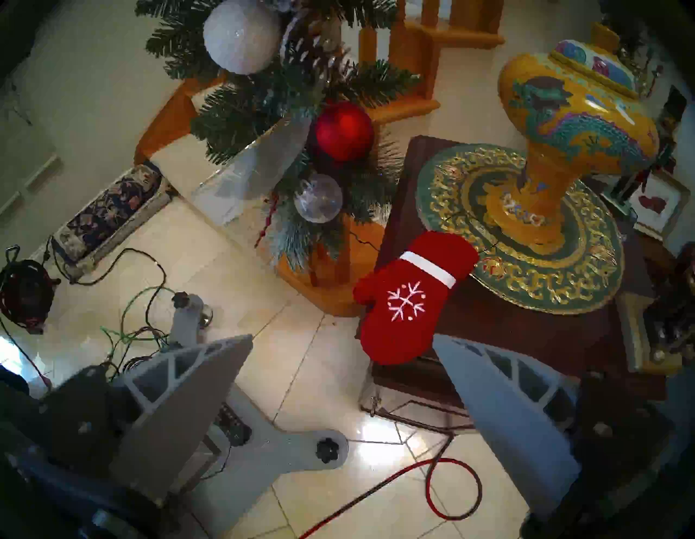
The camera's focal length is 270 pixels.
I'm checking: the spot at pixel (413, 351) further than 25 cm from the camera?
no
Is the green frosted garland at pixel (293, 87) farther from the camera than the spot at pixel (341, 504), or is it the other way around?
The farther one is the spot at pixel (341, 504).
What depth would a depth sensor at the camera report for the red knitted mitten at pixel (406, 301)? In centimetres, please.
That's 20.6 cm.
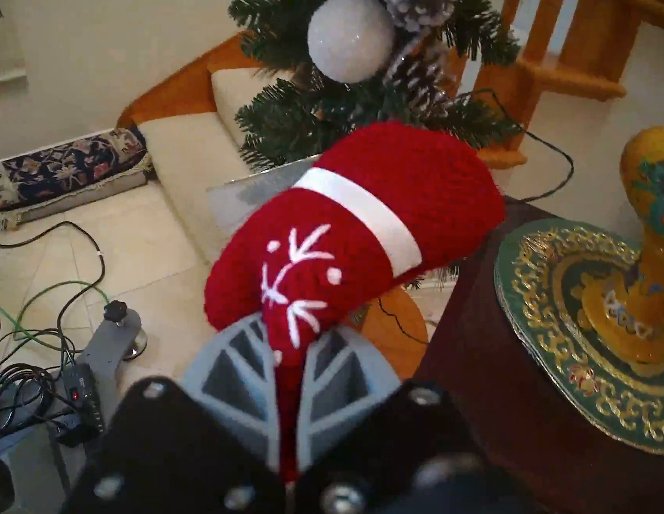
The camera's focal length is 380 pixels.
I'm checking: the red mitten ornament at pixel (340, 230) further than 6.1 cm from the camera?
yes
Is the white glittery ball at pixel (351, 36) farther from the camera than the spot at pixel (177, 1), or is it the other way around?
The farther one is the spot at pixel (177, 1).
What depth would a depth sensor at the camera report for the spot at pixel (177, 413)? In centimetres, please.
That's 7.1 cm.
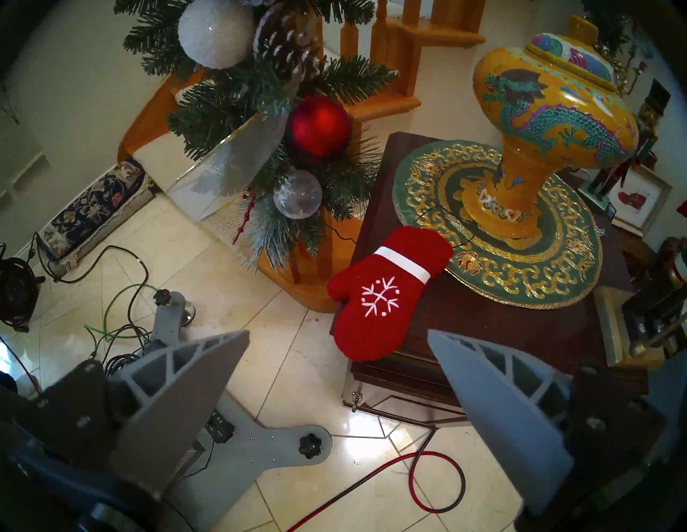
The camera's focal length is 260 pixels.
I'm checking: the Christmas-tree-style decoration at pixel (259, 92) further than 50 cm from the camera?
no
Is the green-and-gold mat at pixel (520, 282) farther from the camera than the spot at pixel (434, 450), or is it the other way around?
The farther one is the spot at pixel (434, 450).
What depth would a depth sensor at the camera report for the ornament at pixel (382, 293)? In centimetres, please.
That's 20.4 cm.
